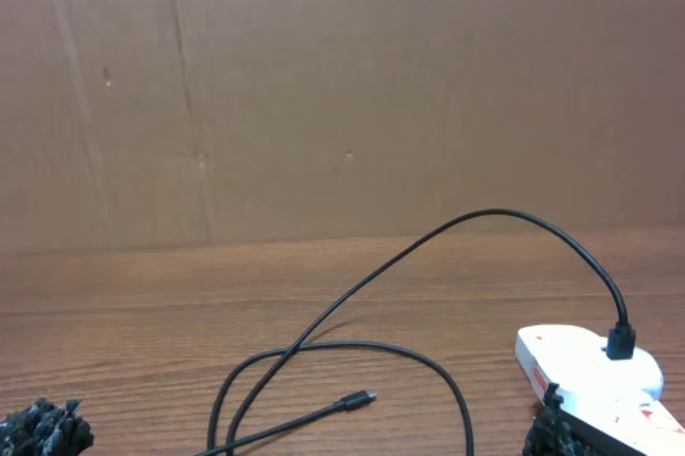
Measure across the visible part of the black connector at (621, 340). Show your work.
True size ≈ 2.2 cm
Edge pixels: (618, 358), (624, 324)
Size in the image = √((624 − 618)² + (358 − 324)²) = 35 px
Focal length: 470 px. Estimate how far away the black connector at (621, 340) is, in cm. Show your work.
Distance = focal length × true size / size in the image = 470 × 2.2 / 35 = 29.5 cm
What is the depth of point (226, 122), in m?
0.588
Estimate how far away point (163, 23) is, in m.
0.544
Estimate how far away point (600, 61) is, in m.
0.534
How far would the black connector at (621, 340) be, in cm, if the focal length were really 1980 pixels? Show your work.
Distance = focal length × true size / size in the image = 1980 × 2.2 / 35 = 124.5 cm
